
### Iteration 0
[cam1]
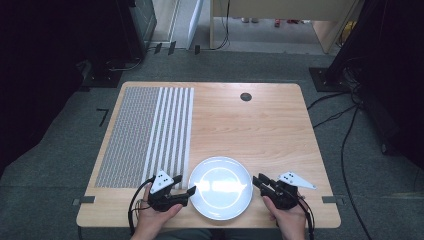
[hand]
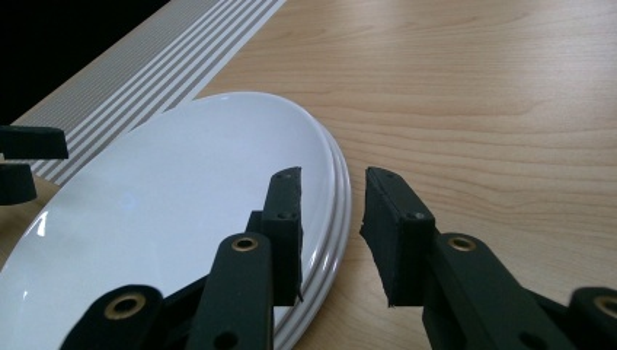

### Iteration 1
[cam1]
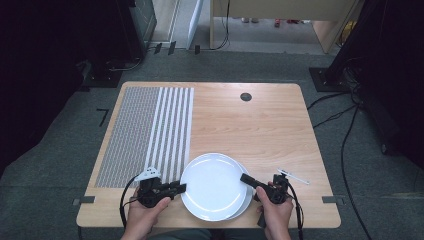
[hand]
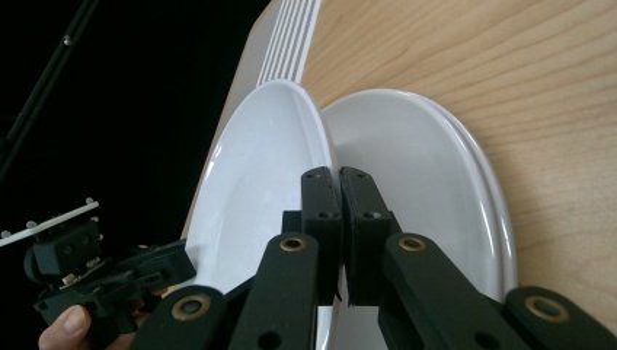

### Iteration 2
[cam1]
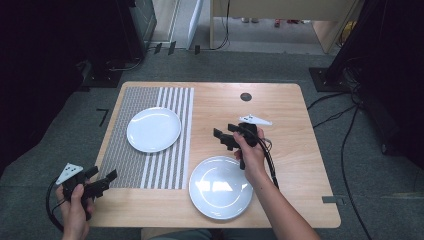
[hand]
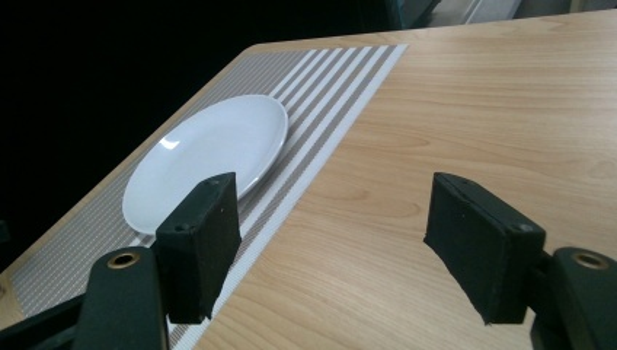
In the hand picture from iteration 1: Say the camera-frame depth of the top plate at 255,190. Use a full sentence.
The range from the camera to the top plate at 255,190 is 22.1 centimeters.
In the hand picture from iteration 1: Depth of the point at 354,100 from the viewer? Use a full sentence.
The z-distance from the camera to the point at 354,100 is 18.1 centimeters.
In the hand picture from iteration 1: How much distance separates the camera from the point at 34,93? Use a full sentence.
The point at 34,93 lies at roughly 94.6 centimeters from the camera.
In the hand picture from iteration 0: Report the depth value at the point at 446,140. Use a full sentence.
The range from the camera to the point at 446,140 is 17.8 centimeters.
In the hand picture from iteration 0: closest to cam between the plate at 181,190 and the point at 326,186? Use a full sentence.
Of the plate at 181,190 and the point at 326,186, the camera is closer to the point at 326,186.
